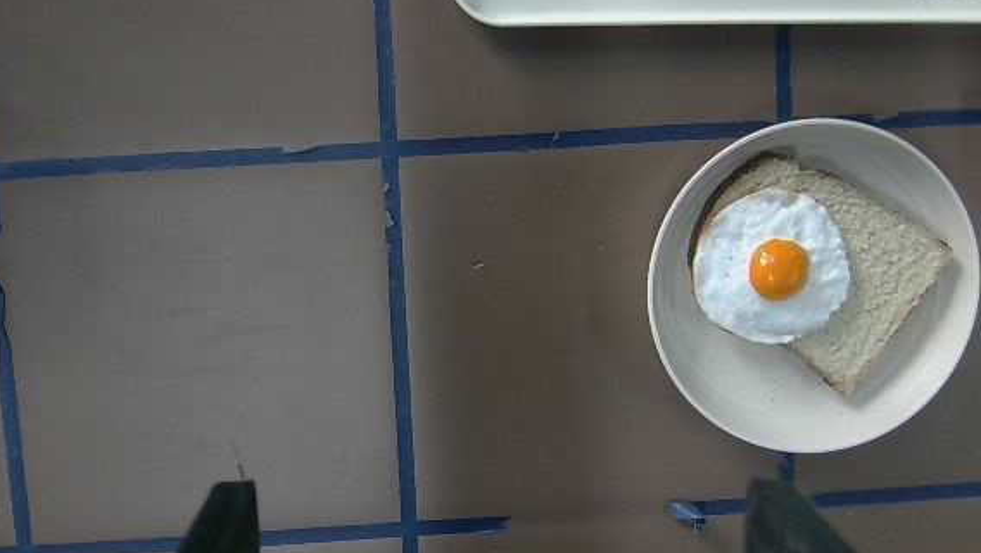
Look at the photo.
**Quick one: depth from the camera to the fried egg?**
0.457 meters

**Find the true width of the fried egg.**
0.091 meters

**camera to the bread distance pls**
0.473 meters

